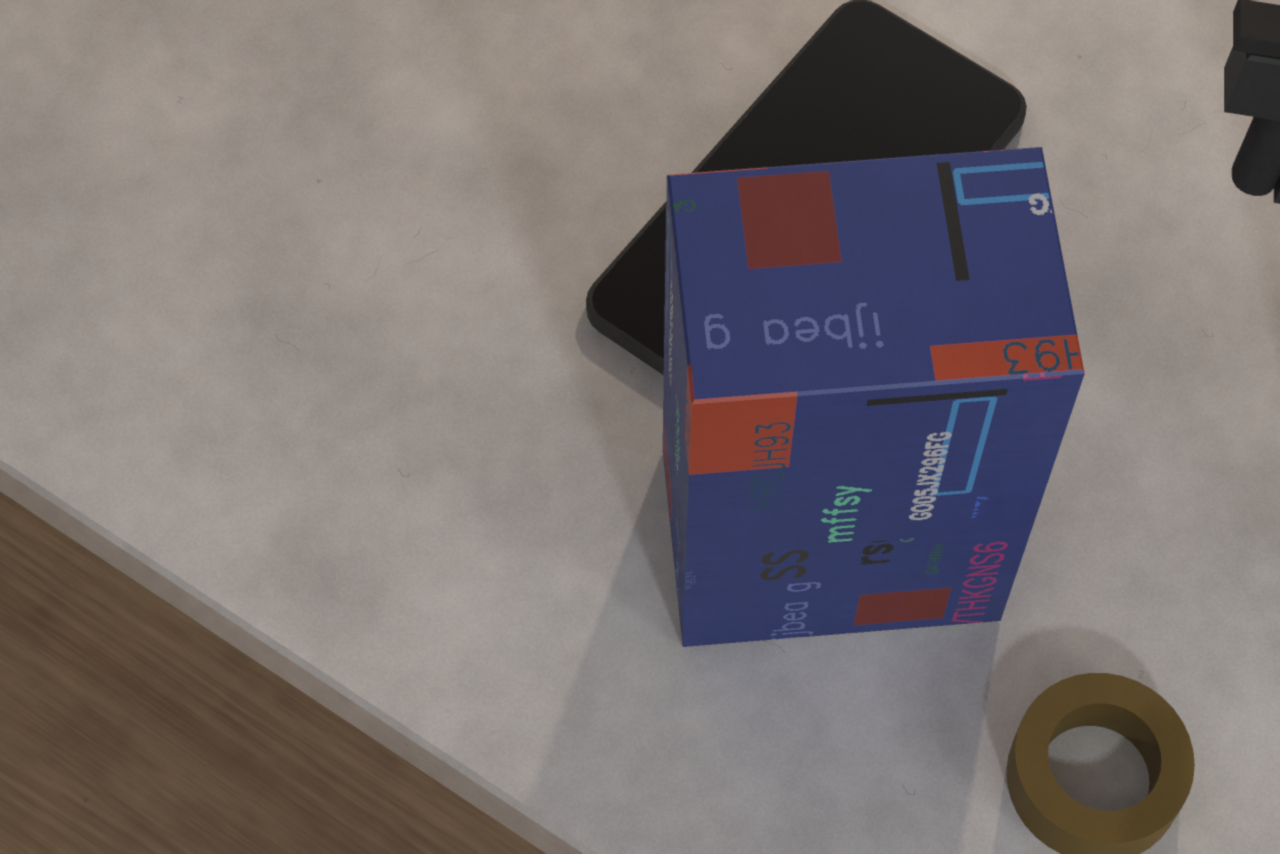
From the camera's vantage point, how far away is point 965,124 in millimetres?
812

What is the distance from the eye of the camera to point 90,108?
2.708 feet

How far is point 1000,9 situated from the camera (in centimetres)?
84.3

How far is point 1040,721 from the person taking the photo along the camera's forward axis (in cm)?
70.9

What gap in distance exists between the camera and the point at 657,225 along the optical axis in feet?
2.609

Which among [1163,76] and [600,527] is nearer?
[600,527]

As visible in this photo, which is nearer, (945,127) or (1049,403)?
(1049,403)

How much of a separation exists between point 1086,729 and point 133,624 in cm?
89.4

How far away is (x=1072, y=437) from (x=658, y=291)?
137 millimetres

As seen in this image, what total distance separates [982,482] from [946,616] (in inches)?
3.66

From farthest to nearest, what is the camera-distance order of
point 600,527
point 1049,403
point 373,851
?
point 373,851 > point 600,527 > point 1049,403

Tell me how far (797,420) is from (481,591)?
0.559 feet

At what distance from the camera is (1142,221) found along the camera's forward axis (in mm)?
805

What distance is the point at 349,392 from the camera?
77.8cm

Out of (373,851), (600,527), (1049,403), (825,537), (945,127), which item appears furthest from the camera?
(373,851)

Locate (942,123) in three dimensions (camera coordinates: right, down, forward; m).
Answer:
(0.099, -0.099, 0.813)

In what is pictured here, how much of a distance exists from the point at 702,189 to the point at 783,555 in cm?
11.5

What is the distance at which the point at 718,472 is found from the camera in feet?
2.075

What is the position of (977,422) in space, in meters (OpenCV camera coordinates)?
(0.084, -0.001, 0.620)

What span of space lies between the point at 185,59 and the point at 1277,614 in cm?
39.7

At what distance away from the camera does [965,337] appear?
1.982 ft

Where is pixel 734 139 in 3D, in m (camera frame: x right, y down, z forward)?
(0.031, -0.094, 0.810)
